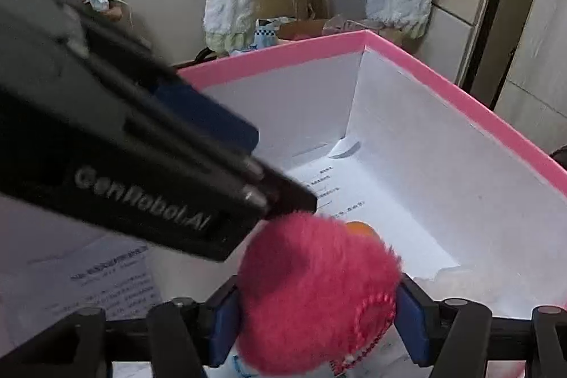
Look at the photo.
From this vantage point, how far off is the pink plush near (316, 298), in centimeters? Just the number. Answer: 12.3
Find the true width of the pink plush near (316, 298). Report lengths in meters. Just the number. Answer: 0.049
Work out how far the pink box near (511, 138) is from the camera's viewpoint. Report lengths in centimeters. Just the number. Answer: 21.1
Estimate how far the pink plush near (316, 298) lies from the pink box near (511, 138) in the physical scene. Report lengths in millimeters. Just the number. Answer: 149
